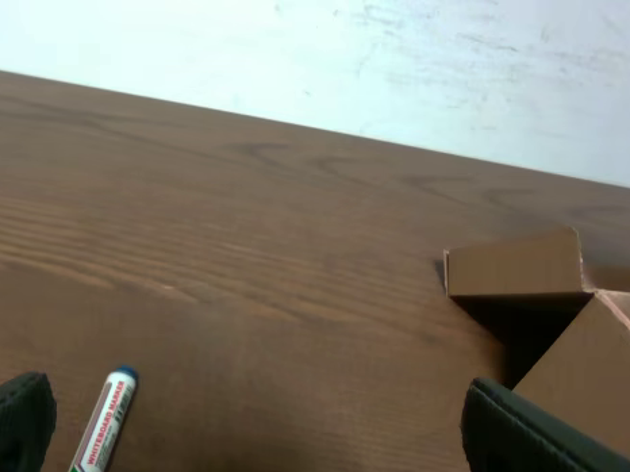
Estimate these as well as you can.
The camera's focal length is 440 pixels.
(1) Suppose a fan blew on the white marker near 114,399 from the side that faces the centre of the picture. Which way would it get pushed, left or right?
Solution: left
(2) To centre the box near 604,379 in the next shot, should the wrist yaw right or left?
Solution: right
